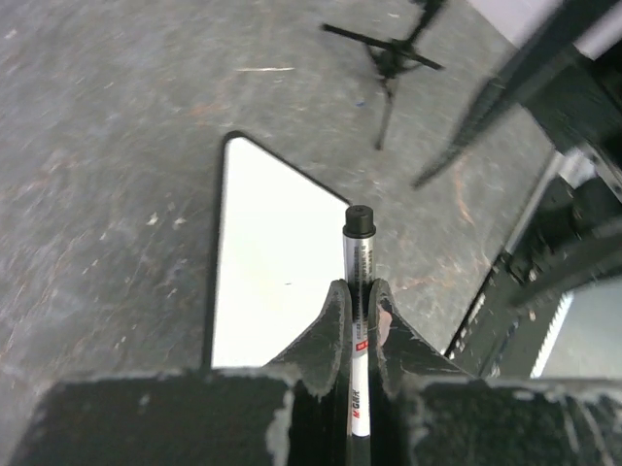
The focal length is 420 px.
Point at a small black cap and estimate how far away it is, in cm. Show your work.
Position in the image: (359, 228)
Edges: (359, 205), (359, 238)
Size in the image = 238 − 205 = 33 px
Actual size ≈ 1.0 cm
Depth = focal length × actual size ÷ size in the image = 420 × 1.0 ÷ 33 = 12.7 cm
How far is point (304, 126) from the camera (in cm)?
51.7
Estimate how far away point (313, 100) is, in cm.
53.1
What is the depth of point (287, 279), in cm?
34.6
